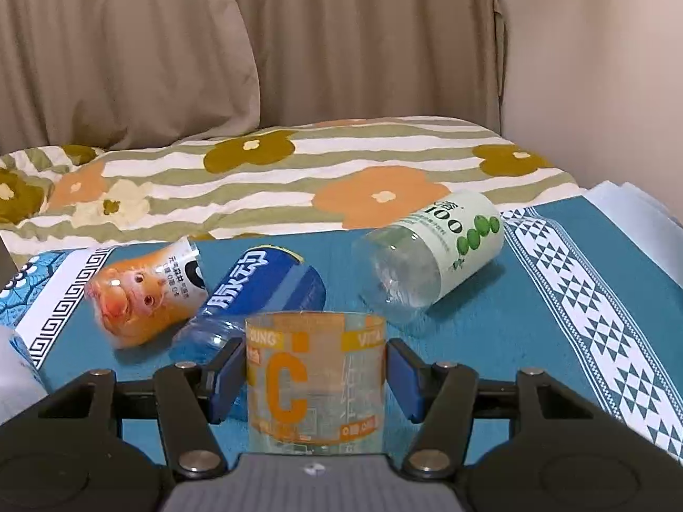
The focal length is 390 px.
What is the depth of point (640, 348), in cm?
19.8
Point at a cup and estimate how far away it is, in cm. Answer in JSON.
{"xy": [314, 368], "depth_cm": 11.4}
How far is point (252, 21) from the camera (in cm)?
114.3
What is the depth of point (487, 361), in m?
0.221
